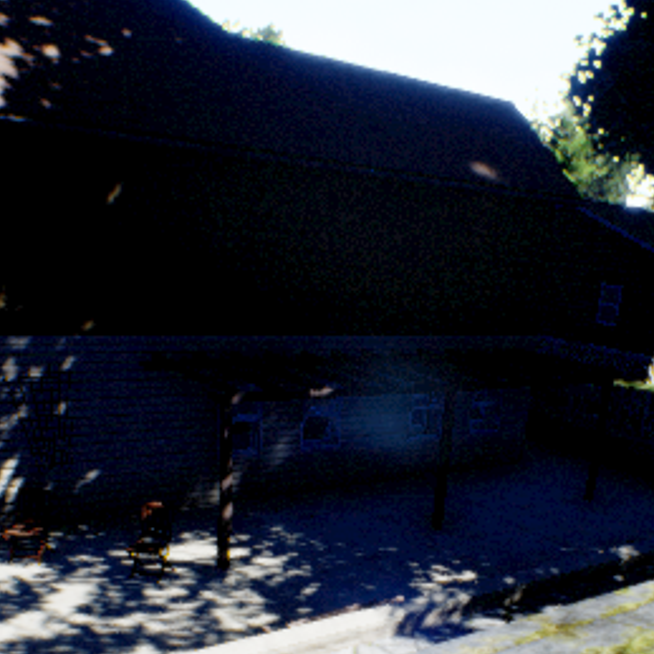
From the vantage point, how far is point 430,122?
2031 centimetres

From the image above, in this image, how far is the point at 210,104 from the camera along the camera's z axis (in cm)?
1669

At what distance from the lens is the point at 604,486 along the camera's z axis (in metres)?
20.0

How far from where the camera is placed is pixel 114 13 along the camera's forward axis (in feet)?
57.4

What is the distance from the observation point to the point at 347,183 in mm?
17758

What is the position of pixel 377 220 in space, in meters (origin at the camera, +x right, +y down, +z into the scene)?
(1.16, -2.10, 18.28)

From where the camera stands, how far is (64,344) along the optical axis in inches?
593

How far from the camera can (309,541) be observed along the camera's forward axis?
49.4 ft

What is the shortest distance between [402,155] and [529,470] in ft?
28.2

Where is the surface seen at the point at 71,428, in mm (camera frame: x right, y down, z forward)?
(-4613, 1954, 15249)

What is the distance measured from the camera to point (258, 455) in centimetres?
1730

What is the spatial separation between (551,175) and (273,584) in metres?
13.2

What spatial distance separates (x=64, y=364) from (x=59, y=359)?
0.40 ft

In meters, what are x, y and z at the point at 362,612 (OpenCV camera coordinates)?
(0.42, 3.41, 9.20)

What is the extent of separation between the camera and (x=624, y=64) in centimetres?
3089

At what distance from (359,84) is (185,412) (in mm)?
8690

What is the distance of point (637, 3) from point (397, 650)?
950 inches

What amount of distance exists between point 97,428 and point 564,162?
153 ft
